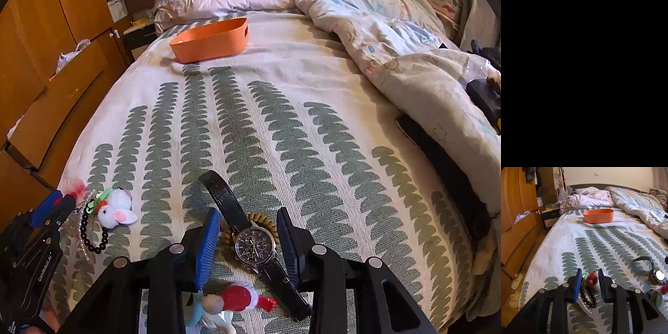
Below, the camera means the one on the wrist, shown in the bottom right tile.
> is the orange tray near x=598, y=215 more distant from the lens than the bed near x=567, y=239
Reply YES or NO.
YES.
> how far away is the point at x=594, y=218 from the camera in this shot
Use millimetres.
About 458 millimetres.
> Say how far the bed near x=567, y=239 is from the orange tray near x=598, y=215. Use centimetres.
About 23.9 centimetres.
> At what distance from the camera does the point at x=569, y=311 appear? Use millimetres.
About 134 millimetres.
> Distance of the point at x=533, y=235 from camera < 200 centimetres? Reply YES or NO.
YES.
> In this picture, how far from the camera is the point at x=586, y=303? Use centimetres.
About 13.1 centimetres.
